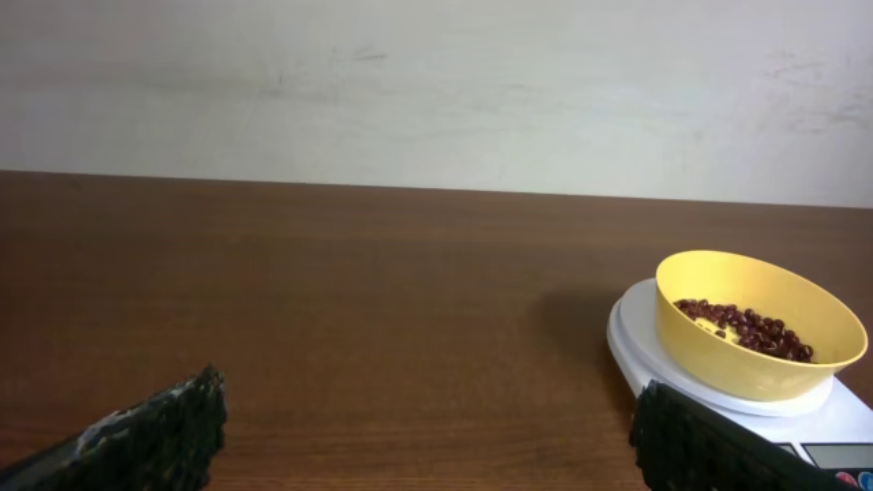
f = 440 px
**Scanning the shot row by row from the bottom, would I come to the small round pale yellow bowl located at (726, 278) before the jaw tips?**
no

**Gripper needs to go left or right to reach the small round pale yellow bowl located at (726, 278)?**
right

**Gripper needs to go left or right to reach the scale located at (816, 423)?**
right

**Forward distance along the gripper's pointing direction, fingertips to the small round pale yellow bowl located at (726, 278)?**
8.9 in

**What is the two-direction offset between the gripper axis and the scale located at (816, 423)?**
right 9.6 in; down 6.1 in

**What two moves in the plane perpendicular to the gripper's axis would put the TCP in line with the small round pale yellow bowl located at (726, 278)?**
right 8.9 in; down 4.0 in

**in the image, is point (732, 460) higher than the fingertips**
no

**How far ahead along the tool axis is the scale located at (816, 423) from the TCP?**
5.3 in

